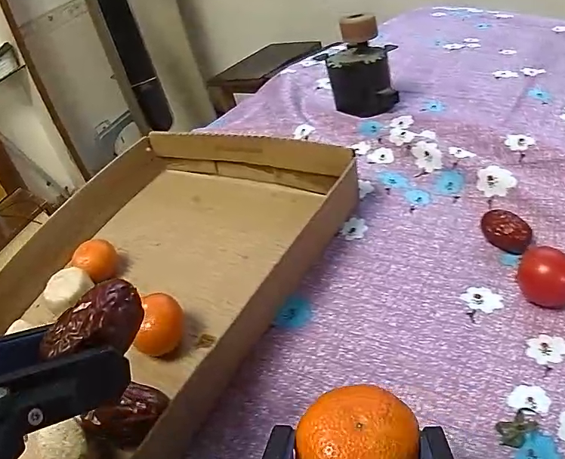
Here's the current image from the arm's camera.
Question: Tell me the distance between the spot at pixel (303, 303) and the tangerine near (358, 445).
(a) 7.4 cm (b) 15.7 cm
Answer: b

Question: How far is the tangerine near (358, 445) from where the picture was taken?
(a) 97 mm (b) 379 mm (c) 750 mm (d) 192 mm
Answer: a

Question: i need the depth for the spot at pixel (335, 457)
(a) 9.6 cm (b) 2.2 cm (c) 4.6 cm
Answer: a

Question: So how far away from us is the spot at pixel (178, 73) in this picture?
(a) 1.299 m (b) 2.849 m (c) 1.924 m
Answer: c

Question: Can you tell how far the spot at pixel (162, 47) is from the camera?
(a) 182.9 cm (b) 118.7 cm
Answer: a

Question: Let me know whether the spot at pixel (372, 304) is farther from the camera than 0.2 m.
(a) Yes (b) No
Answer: a

